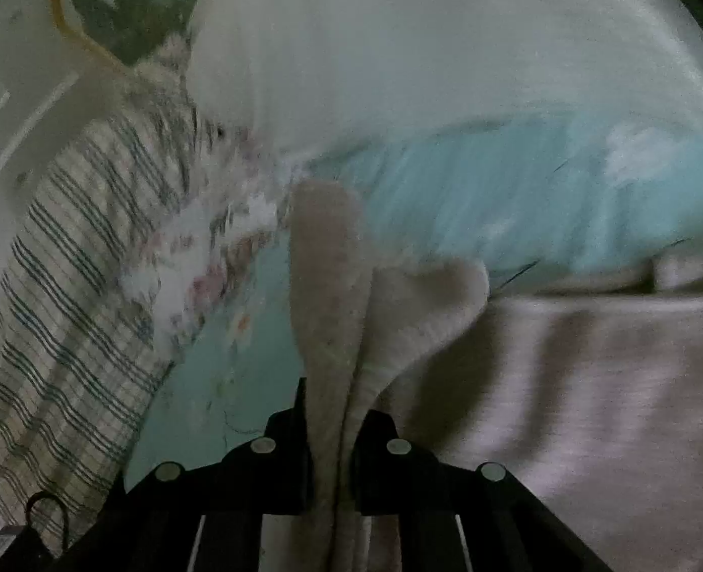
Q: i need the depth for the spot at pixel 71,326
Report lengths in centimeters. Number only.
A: 40
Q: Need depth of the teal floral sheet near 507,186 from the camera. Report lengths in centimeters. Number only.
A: 22
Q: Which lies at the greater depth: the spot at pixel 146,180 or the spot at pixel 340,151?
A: spot at pixel 146,180
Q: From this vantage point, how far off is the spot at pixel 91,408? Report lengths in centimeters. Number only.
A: 40
